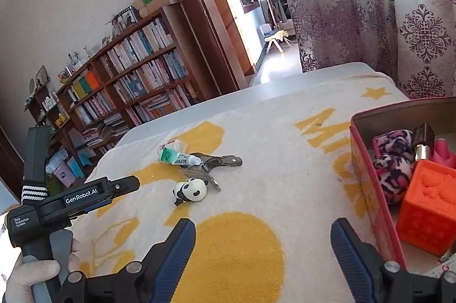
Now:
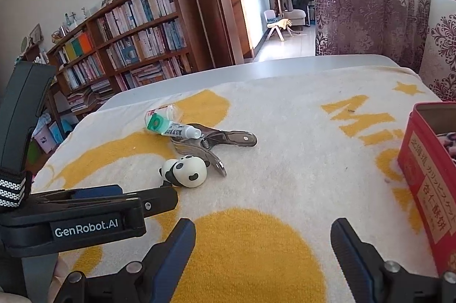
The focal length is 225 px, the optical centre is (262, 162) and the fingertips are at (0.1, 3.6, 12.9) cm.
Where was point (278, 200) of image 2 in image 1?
[255, 203]
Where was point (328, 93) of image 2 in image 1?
[302, 111]
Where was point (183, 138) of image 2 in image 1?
[188, 165]
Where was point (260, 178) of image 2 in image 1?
[244, 188]
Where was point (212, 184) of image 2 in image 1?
[211, 197]
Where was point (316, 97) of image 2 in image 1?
[292, 116]
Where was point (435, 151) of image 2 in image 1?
[362, 152]
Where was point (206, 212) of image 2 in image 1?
[206, 217]
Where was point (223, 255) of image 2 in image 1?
[216, 250]
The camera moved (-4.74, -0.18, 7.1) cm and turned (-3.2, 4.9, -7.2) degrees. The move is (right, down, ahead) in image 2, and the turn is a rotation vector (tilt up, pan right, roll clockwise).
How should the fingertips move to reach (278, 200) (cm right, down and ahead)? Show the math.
Match in image 1: (255, 203)
Lens distortion: small
Corrected for the turn = (255, 203) rotated by (3.2, -4.9, 7.2) degrees = (232, 188)
Disparity in x = 232 − 278 = -46 px
Pixels from centre = 232 − 262 = -30 px
Depth = (focal length × move right − pixels from centre × move ahead) ÷ disparity = (225 × (-4.74) − (-30) × 7.1) ÷ (-46) = (-1066.5 − (-213)) ÷ (-46) = -853.5 ÷ (-46) = 18.6 cm
Right of the camera = (x − centre x) × depth ÷ focal length = (278 − 262) × 18.6 ÷ 225 = 1.3 cm
Down from the camera = (y − centre y) × depth ÷ focal length = (200 − 162) × 18.6 ÷ 225 = 3.1 cm
From the fingertips = (right, down, depth) − fingertips = (1.3, 3.1, 18.6) − (0.1, 3.6, 12.9) = (1.2, -0.5, 5.7) cm
Between the fingers? no
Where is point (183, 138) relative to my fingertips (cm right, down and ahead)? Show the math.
Match in image 1: (188, 165)
Lens distortion: small
Corrected for the turn = (188, 165) rotated by (3.2, -4.9, 7.2) degrees = (167, 141)
Disparity in x = 167 − 183 = -16 px
Pixels from centre = 167 − 262 = -95 px
Depth = (focal length × move right − pixels from centre × move ahead) ÷ disparity = (225 × (-4.74) − (-95) × 7.1) ÷ (-16) = (-1066.5 − (-674.5)) ÷ (-16) = -392 ÷ (-16) = 24.5 cm
Right of the camera ≈ -9.0 cm
Down from the camera ≈ -2.9 cm
From the fingertips = (right, down, depth) − fingertips = (-9.0, -2.9, 24.5) − (0.1, 3.6, 12.9) = (-9.1, -6.5, 11.6) cm
Between the fingers? no
